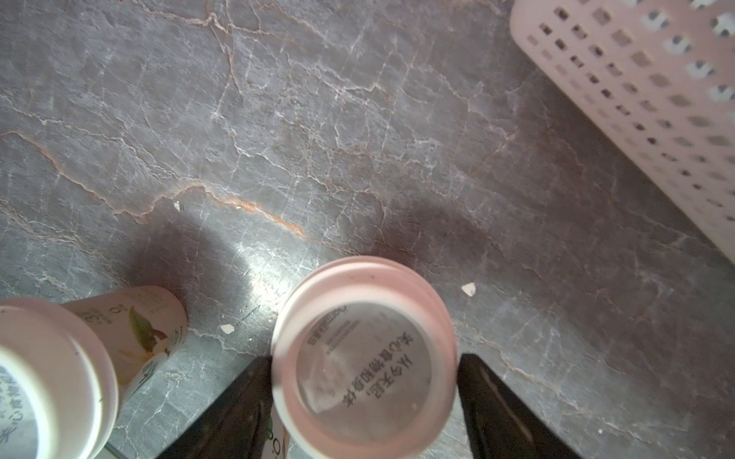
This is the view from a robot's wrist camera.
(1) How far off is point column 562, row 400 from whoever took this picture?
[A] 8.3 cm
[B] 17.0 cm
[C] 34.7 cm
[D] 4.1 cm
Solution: [B]
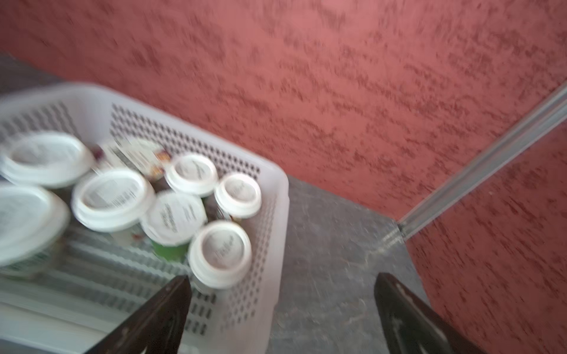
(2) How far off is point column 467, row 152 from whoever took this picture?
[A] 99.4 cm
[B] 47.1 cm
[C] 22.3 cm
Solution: [B]
